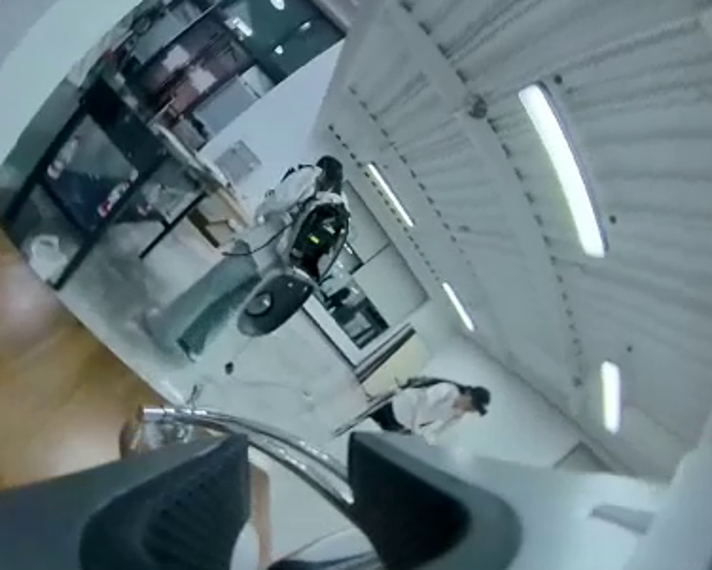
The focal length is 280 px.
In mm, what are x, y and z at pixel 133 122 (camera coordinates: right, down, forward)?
(-801, -634, 782)

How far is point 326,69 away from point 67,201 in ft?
17.317

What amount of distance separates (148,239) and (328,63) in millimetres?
4700

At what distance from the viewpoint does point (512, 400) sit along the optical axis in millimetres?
3979

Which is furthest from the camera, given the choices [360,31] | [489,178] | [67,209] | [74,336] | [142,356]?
[489,178]

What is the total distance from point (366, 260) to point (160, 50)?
5.819m

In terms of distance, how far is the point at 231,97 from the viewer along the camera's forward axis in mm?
4460

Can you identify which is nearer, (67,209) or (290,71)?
(67,209)

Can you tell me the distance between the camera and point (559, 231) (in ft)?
7.429

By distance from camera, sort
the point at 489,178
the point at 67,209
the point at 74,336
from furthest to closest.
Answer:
1. the point at 489,178
2. the point at 67,209
3. the point at 74,336

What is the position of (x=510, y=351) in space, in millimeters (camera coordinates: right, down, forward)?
(2456, 1015, 4337)

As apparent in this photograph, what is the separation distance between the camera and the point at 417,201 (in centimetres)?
416.7

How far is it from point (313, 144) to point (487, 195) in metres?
3.340

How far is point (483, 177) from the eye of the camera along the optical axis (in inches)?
106.18

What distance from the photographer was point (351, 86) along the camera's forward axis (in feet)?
10.627

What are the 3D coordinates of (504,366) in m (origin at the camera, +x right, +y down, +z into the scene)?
(2.416, 1.273, 4.401)

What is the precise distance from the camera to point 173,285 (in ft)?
6.172

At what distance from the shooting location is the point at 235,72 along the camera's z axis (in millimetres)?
4332

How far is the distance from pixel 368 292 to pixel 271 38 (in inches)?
207.73

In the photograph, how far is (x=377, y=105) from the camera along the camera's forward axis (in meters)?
3.182

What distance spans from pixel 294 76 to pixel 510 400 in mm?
6473

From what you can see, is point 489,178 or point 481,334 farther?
point 481,334
